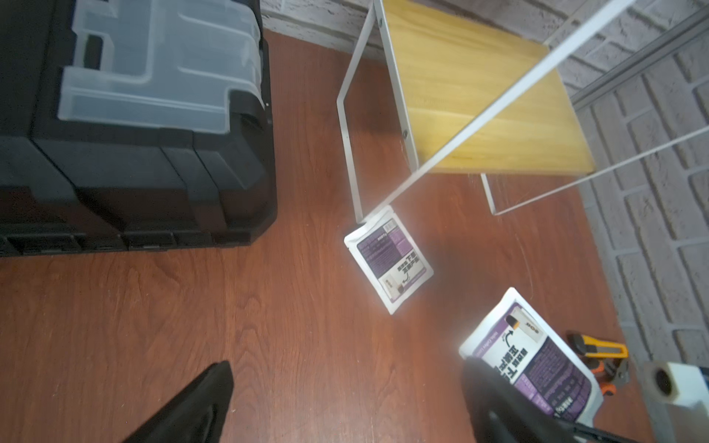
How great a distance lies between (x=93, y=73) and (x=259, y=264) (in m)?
0.22

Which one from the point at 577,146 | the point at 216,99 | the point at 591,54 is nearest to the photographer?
the point at 216,99

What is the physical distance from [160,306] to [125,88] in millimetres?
213

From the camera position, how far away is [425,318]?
370 millimetres

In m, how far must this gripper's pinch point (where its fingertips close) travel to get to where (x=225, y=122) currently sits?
0.15

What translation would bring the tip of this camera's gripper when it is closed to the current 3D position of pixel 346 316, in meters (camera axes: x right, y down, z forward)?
(-0.004, 0.061, 0.236)

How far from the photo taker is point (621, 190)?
0.56 meters

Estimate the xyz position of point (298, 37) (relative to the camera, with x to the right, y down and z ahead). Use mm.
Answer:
(-89, -307, 429)

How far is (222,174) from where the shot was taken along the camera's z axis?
0.510ft

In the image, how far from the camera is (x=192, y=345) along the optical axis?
26.8cm

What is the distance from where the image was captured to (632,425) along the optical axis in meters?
0.46

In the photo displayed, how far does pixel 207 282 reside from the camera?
288 millimetres

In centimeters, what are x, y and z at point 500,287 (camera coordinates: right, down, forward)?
(26.5, 9.8, 43.5)

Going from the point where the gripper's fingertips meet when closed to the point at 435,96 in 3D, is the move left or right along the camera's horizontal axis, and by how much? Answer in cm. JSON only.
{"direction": "right", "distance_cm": 8.7}

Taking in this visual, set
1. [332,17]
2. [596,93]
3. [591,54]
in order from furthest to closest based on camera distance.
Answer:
[596,93] → [591,54] → [332,17]

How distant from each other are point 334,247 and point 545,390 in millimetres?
267

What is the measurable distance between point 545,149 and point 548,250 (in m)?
0.30

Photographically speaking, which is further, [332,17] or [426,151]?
[332,17]

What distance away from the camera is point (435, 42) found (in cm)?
27.4

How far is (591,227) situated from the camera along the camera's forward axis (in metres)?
0.60

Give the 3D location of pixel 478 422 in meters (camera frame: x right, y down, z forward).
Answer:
(0.045, 0.063, 0.086)

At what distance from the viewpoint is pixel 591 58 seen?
52.3cm

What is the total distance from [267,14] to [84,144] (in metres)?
0.38

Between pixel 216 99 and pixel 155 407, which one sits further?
pixel 155 407

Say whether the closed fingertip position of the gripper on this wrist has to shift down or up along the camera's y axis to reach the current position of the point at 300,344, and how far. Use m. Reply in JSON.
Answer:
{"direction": "down", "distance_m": 0.084}

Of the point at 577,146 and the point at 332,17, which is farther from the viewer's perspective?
the point at 332,17

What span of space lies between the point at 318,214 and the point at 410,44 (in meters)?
0.22
